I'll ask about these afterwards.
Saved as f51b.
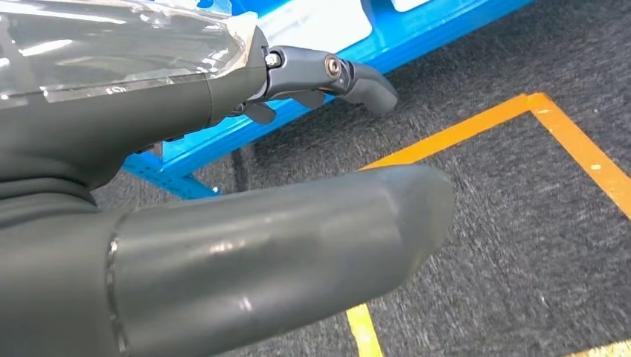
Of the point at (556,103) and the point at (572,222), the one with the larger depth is the point at (556,103).
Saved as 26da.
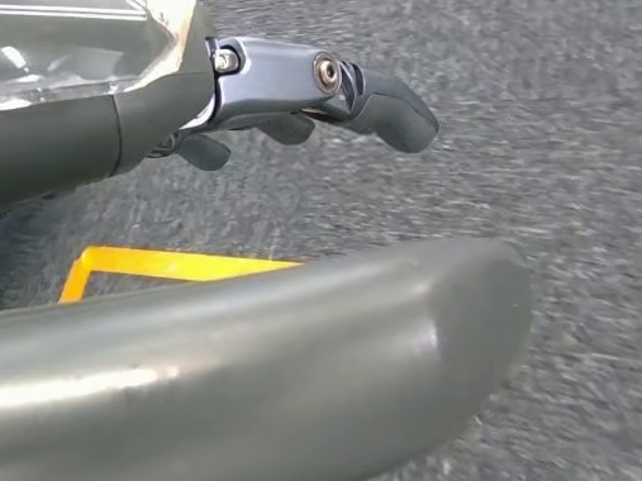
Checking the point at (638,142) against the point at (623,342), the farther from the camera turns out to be the point at (638,142).
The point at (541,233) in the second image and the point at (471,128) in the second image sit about 11.8 cm from each other.
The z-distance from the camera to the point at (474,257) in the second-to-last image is 39.1 cm.
